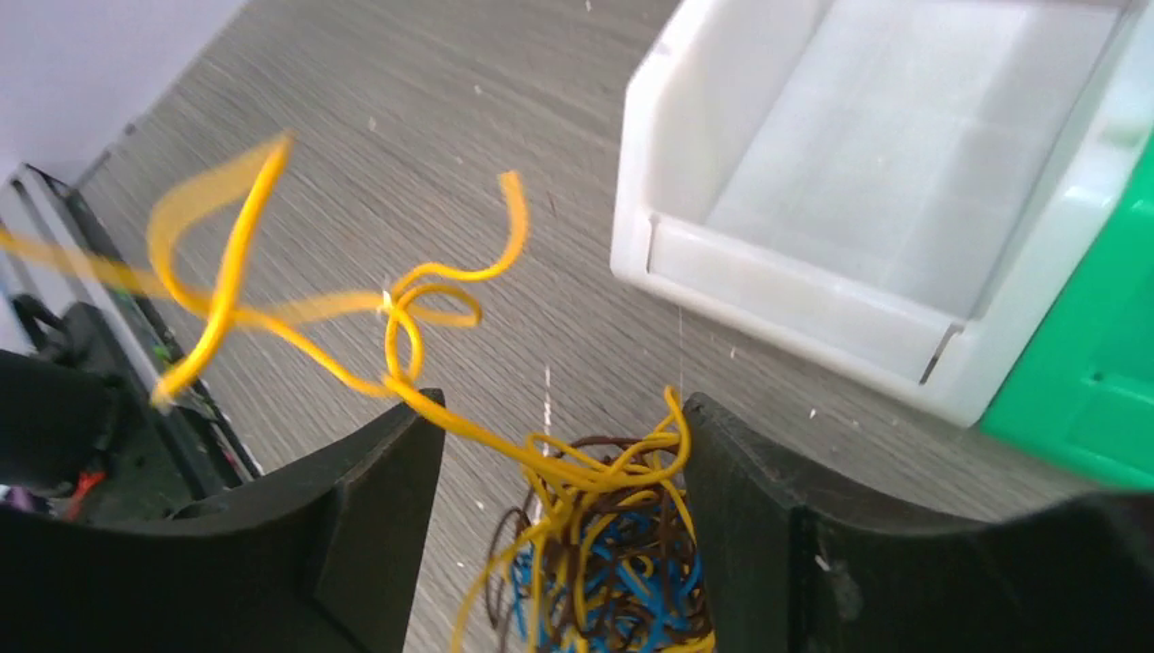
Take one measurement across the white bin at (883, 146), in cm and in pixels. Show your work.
Real size ≈ 12.0 cm
Opposite edges: (654, 43), (1096, 232)
Apparent size = √((1096 − 654)² + (232 − 43)²) = 481 px
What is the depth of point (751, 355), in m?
0.213
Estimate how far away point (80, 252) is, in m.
0.408
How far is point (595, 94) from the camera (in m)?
0.285
